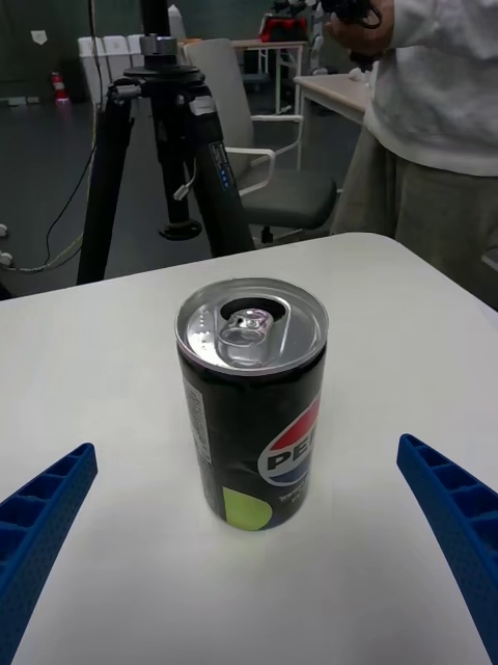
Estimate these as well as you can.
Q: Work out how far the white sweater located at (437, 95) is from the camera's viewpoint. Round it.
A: about 72 cm
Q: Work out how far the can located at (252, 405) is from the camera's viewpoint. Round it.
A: about 13 cm
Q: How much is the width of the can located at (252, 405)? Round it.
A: about 5 cm
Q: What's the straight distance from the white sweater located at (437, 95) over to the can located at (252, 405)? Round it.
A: about 82 cm
